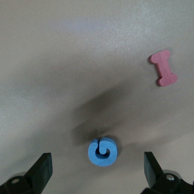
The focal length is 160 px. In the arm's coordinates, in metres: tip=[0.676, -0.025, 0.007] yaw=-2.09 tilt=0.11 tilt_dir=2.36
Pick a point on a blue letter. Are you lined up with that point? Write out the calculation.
Blue letter: at (102, 151)
Going straight down, the gripper lands at: (98, 151)
Offset right in the image ≈ 0.004 m
Offset up in the image ≈ 0.000 m
Image right, in the arm's axes = (cos(yaw), sin(yaw)) = (cos(-2.09), sin(-2.09)) = (-0.496, -0.868)
Image up, in the arm's axes = (-sin(yaw), cos(yaw)) = (0.868, -0.496)
Move = offset right × image right + offset up × image up = 0.004 × (-0.496, -0.868) + 0.000 × (0.868, -0.496) = (-0.002, -0.003) m
New position = tip + move = (0.676, -0.025) + (-0.002, -0.003) = (0.674, -0.028) m
Length of the move = √((-0.002)² + (-0.003)²) = 0.004 m
Lined up (within 0.02 m)? 0.004 < 0.02, so yes
